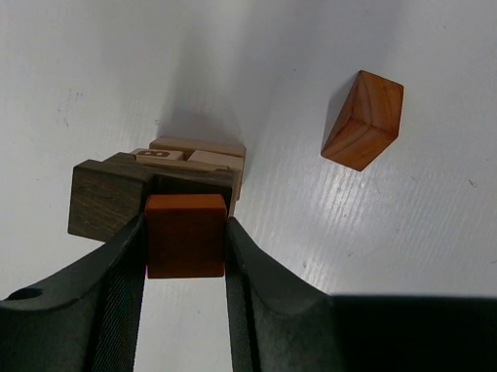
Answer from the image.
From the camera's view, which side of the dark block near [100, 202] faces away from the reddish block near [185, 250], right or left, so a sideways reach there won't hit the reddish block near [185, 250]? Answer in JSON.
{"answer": "left"}
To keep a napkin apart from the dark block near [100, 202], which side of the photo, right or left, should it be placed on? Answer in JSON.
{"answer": "right"}
